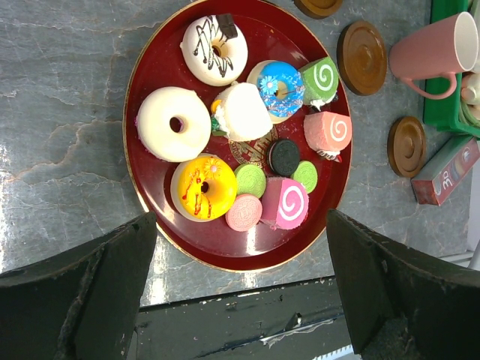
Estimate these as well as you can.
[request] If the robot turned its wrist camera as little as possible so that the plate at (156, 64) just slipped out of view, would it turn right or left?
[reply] right
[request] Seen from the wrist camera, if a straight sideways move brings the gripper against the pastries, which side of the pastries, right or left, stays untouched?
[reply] left
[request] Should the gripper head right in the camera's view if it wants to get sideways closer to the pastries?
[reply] no
